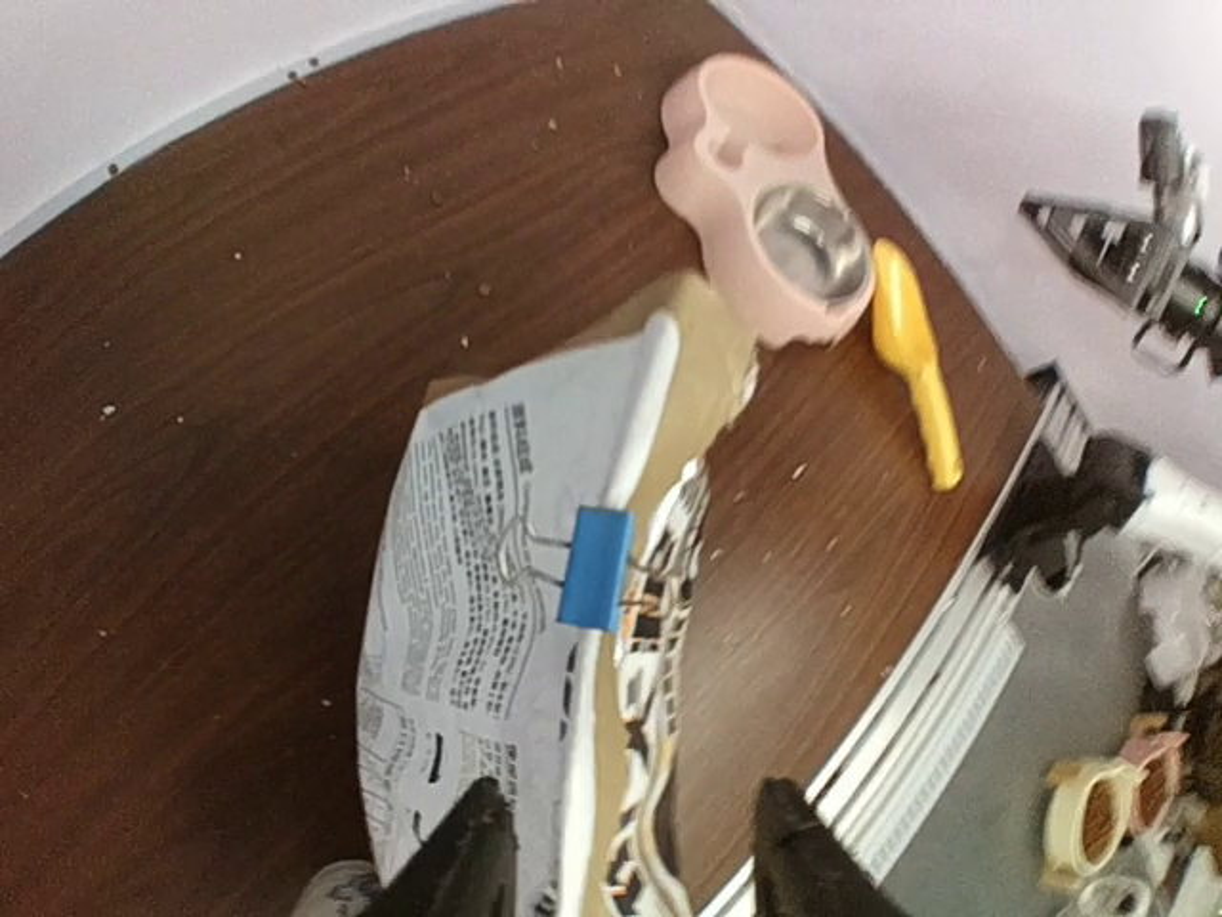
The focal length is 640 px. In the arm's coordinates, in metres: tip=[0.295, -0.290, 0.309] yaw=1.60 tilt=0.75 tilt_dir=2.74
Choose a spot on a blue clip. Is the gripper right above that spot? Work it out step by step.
Blue clip: pixel (592, 597)
Spot straight below the gripper: (579, 773)
Error right in the image ~ 0.003 m
Error up in the image ~ 0.036 m
Image right, in the arm's axes = (cos(yaw), sin(yaw)) = (cos(1.60), sin(1.60)) = (-0.029, 1.000)
Image up, in the arm's axes = (-sin(yaw), cos(yaw)) = (-1.000, -0.029)
Move = error right * image right + error up * image up = 0.003 * (-0.029, 1.000) + 0.036 * (-1.000, -0.029) = (-0.036, 0.002) m
New position = tip + move = (0.295, -0.290) + (-0.036, 0.002) = (0.259, -0.288) m
Distance to move = sqrt((-0.036)**2 + 0.002**2) = 0.036 m
Lined up (within 0.02 m)? 0.036 >= 0.02, so no
